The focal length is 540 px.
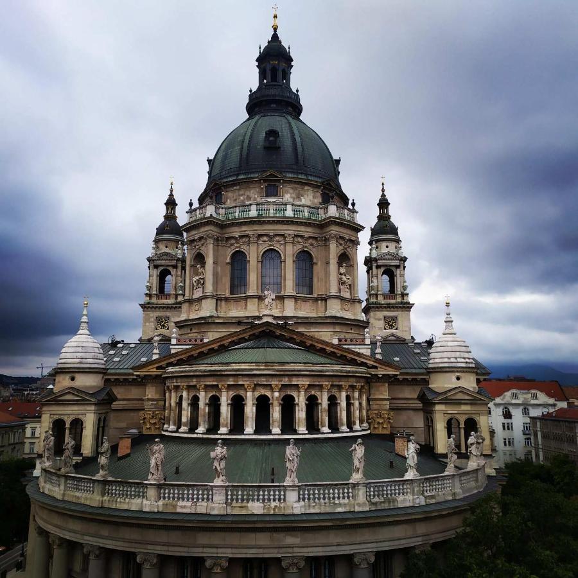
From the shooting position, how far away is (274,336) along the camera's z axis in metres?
37.4

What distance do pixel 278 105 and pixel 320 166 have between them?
8.85 meters

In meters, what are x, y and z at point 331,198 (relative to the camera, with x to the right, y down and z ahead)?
(3.83, -8.27, 49.41)

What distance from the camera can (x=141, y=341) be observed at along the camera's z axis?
64.1m

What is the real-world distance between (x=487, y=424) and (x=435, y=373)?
4996mm

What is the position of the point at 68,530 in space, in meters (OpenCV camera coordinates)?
(-10.59, 11.61, 26.08)

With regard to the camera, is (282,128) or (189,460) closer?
(189,460)

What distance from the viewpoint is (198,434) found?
33375 millimetres

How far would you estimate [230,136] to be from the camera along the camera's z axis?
52.4 m

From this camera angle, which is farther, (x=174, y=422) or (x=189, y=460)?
(x=174, y=422)

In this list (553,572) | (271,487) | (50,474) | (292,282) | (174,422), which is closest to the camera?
(553,572)

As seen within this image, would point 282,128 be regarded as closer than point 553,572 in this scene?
No

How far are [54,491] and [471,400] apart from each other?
2756 cm

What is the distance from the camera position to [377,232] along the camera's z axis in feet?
234

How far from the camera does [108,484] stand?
25.1m

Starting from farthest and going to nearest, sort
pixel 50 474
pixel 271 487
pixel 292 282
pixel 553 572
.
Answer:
pixel 292 282, pixel 50 474, pixel 271 487, pixel 553 572

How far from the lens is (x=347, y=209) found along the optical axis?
1877 inches

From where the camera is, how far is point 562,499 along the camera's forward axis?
24719mm

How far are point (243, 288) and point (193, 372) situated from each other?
42.8 feet

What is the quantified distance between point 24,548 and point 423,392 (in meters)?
41.0

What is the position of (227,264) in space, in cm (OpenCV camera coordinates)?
(-528, -211, 4628)

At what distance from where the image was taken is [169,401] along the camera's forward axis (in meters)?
37.2

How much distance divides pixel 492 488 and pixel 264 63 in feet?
144
